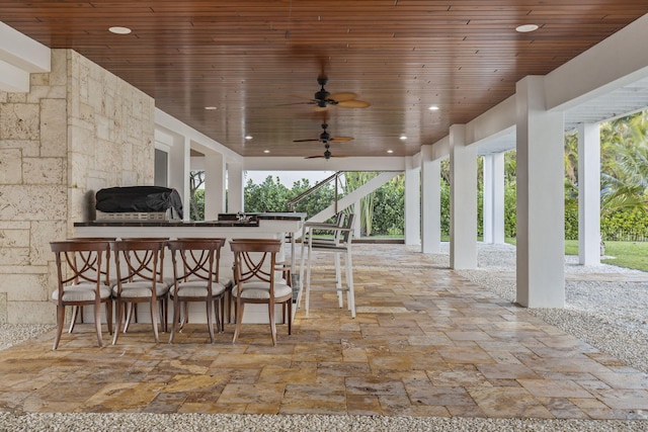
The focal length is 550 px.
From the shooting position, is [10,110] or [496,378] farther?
[10,110]

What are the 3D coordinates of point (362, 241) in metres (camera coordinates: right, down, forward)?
(1.34, 0.87, 18.97)

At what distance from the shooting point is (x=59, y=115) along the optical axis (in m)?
5.84

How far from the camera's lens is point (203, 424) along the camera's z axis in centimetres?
313

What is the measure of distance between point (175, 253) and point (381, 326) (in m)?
2.23

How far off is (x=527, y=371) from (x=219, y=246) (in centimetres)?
286

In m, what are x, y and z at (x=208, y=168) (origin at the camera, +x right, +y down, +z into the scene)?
(-3.17, -1.30, 15.05)

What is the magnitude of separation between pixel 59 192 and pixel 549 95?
5709mm

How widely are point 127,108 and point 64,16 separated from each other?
8.40 feet

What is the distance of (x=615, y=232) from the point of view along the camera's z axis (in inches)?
664

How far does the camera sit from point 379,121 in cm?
1043

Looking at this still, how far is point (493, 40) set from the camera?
17.6 ft

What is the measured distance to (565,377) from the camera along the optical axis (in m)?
4.03

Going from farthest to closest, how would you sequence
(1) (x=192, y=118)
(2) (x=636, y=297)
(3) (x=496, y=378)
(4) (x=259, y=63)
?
1. (1) (x=192, y=118)
2. (2) (x=636, y=297)
3. (4) (x=259, y=63)
4. (3) (x=496, y=378)

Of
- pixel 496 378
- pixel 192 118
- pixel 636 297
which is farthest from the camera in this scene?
pixel 192 118

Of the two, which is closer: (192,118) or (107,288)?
(107,288)

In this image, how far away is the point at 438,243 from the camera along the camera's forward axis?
1486 centimetres

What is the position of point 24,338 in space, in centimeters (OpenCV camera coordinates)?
(-283, 116, 520)

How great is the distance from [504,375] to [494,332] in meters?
1.48

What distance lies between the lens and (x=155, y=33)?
16.9 ft

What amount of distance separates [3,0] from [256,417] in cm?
374

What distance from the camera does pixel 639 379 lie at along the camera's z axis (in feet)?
13.0

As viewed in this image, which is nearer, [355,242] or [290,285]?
[290,285]
